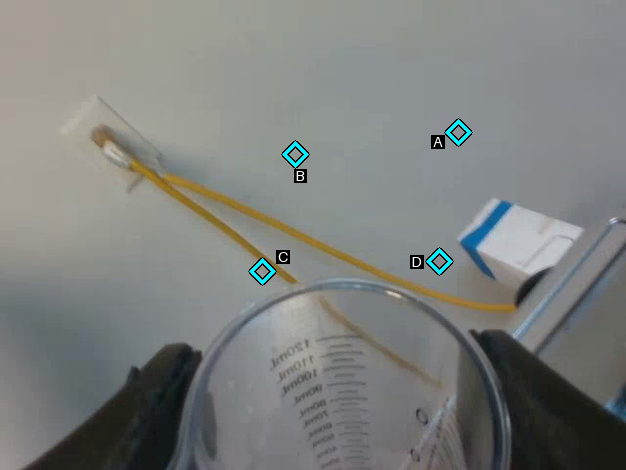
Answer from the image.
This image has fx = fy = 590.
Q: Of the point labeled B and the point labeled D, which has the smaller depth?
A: The point labeled B.
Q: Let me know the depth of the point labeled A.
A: Roughly 1.081 m.
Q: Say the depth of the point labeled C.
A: Roughly 1.019 m.
